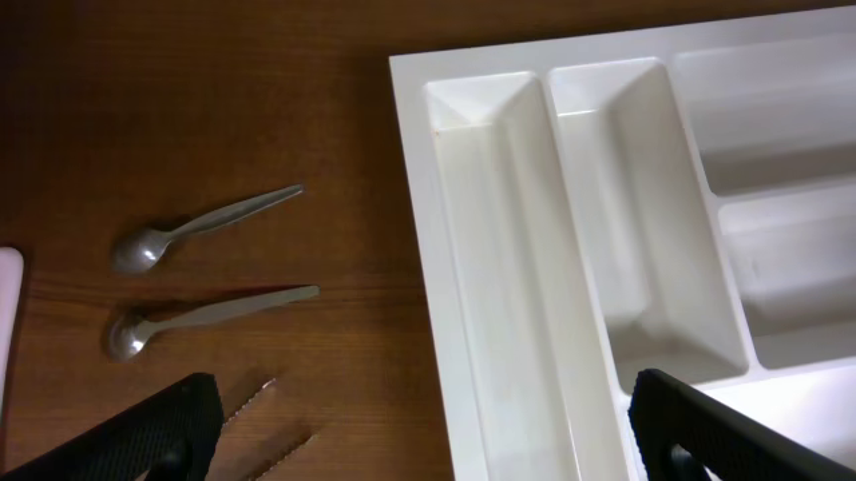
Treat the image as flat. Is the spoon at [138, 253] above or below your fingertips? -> above
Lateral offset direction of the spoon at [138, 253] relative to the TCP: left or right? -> left
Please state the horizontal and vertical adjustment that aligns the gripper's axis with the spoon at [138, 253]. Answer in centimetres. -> 18.5 cm left and 5.5 cm down
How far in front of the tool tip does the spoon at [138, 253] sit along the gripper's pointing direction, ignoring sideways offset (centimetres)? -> about 17.1 cm
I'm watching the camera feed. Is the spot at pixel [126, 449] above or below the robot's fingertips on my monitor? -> below
